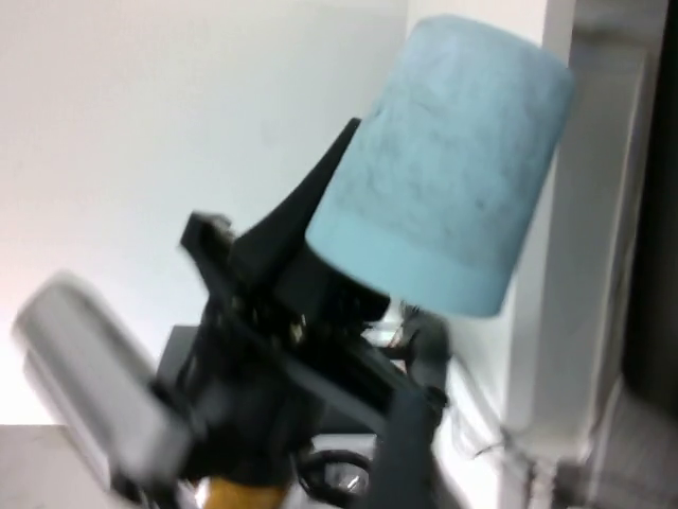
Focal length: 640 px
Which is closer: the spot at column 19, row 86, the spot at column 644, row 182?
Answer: The spot at column 644, row 182.
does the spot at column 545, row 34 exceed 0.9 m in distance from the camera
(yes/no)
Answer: No.
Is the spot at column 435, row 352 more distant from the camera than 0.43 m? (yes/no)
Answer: Yes.
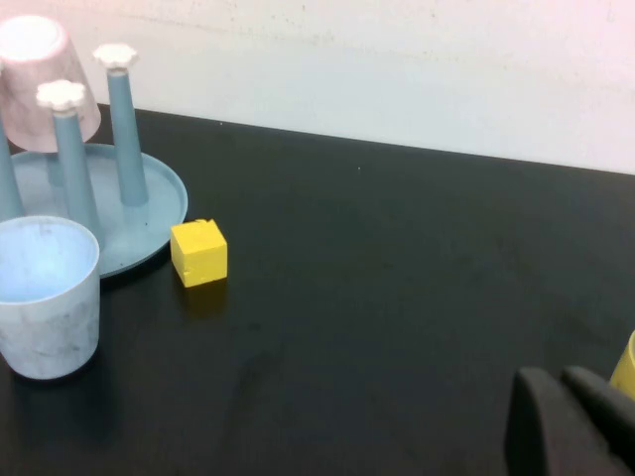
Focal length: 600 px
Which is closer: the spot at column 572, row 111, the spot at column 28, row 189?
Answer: The spot at column 28, row 189.
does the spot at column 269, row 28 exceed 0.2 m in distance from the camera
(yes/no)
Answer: Yes.
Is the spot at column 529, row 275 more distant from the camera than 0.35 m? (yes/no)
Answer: Yes.
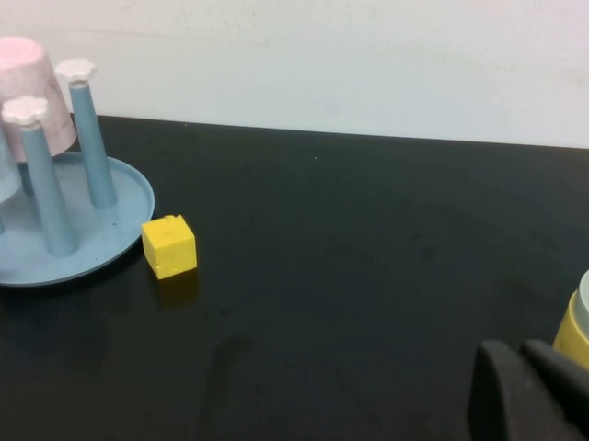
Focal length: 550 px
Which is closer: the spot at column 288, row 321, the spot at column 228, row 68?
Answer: The spot at column 288, row 321.
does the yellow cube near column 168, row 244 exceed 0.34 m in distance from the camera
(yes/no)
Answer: Yes.
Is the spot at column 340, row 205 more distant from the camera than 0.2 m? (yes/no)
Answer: Yes.
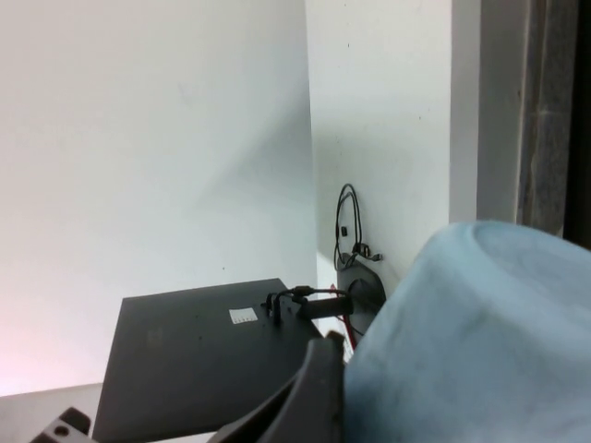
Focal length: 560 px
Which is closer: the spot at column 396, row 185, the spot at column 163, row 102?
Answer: The spot at column 396, row 185.
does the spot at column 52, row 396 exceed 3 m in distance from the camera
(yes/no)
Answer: No.
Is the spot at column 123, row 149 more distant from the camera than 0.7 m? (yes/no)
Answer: Yes.
